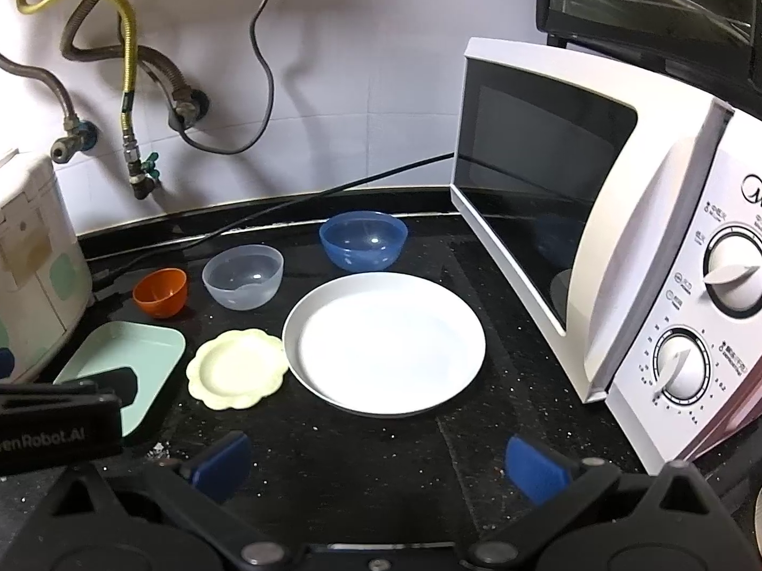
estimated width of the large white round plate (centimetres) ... 18.3
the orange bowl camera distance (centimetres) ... 41.8
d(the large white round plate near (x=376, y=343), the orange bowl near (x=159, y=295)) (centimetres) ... 26.2
